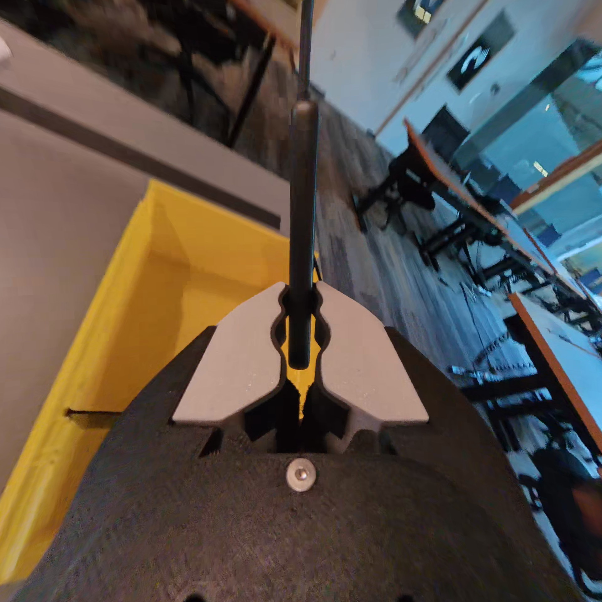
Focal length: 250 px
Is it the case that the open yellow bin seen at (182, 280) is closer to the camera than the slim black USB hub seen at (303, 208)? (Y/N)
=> N
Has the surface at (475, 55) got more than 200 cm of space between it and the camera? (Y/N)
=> Y
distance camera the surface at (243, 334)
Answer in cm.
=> Around 9.1 cm
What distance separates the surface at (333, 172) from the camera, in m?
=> Around 2.659 m
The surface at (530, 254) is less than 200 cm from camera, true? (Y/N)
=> N
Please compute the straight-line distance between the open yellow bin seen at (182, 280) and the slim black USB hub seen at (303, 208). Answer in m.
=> Around 0.274 m
